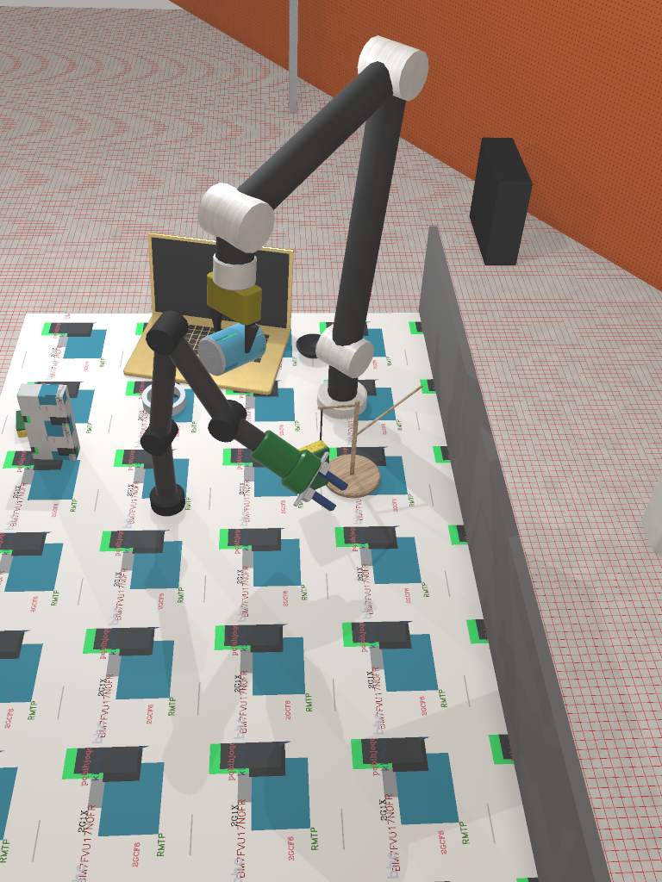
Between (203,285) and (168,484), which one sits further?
(203,285)

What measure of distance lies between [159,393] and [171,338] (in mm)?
143

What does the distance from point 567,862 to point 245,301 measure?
995 mm

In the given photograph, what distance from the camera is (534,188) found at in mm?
4063

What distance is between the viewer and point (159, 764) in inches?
57.68

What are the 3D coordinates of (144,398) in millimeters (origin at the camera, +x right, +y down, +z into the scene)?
(-424, -97, 2068)

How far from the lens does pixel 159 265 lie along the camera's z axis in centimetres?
223.8

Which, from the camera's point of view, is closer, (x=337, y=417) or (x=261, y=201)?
(x=261, y=201)

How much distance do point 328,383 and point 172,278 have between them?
20.07 inches

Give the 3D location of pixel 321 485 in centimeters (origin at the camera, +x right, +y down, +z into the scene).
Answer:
(-2.0, 9.0, 184.6)

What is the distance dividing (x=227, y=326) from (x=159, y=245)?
258 mm

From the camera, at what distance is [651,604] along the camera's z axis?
2583 millimetres

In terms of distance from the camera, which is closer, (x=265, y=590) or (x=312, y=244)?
(x=265, y=590)

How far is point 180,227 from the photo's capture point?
395.1cm

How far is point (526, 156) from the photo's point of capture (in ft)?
13.22

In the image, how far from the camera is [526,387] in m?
3.26

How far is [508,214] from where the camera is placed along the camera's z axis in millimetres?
3661

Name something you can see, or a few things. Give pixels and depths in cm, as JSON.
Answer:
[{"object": "can", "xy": [229, 349], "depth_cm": 162.9}]
